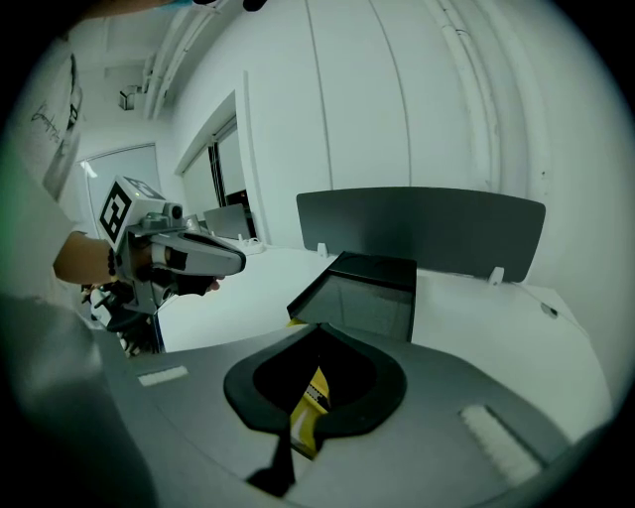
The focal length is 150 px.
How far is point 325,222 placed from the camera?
1.766 ft

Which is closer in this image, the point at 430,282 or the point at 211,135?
the point at 430,282

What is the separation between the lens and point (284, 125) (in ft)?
1.885

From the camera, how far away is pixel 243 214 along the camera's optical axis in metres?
0.814

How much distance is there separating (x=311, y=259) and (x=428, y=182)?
0.509 m

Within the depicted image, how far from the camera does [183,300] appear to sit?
406 mm

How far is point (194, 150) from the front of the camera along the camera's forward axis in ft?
4.089

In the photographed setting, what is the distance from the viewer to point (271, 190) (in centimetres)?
76.6

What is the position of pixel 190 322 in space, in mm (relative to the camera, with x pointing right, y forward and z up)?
(-351, 314, -196)

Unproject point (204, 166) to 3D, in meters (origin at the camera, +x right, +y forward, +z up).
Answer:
(-1.301, 1.327, 0.971)

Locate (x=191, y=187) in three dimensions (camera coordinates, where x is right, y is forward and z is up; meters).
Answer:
(-1.884, 1.727, 0.955)

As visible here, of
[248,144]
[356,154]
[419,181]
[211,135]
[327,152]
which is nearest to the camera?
[419,181]

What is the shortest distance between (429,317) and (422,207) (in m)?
0.276

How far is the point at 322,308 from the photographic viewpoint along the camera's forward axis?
0.887 ft

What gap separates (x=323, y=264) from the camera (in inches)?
21.49

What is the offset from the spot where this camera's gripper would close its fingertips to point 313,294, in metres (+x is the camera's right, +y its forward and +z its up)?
(-0.006, 0.202, -0.037)

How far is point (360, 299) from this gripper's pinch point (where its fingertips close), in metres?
0.197

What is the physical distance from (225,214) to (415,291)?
3.758 ft

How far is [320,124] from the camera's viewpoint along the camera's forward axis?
1.640ft

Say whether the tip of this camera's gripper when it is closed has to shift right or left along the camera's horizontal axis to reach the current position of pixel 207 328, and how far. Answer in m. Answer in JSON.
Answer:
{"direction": "left", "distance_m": 0.270}

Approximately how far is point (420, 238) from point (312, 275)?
353mm

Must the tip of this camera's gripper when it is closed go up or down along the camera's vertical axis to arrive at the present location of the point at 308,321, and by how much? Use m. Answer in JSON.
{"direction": "down", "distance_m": 0.068}

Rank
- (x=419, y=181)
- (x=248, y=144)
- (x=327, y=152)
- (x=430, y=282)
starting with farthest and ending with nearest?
1. (x=248, y=144)
2. (x=327, y=152)
3. (x=419, y=181)
4. (x=430, y=282)

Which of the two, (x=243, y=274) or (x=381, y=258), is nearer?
(x=381, y=258)

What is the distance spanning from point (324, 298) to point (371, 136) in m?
0.547

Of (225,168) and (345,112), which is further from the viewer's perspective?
(225,168)

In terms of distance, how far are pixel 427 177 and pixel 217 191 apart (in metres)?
1.764
